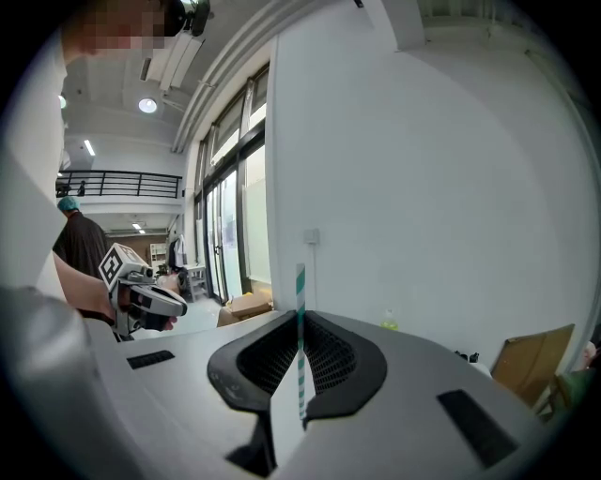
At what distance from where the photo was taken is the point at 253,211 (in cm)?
162.1

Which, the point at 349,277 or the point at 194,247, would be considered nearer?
the point at 349,277

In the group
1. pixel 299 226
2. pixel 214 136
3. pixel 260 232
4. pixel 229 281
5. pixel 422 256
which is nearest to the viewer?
pixel 422 256

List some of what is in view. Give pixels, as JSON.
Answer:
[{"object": "green-and-white striped straw", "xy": [300, 357]}]

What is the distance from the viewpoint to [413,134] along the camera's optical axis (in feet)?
1.465

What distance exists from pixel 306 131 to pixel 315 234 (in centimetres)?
68.1

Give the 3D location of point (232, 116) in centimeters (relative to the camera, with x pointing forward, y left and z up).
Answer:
(228.0, 151.1, 269.5)

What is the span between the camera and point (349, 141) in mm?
631

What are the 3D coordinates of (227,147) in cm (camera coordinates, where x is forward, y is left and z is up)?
(218.7, 139.9, 176.0)

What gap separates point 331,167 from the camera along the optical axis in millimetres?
706

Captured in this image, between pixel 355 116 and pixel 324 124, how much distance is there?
0.194m

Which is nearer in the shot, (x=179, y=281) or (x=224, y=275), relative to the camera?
(x=224, y=275)

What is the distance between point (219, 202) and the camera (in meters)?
2.162

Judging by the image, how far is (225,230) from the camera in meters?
2.046

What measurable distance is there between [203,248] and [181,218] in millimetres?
1460

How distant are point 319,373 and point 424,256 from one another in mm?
620

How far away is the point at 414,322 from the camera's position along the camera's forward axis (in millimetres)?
477

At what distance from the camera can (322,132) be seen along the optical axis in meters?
0.721
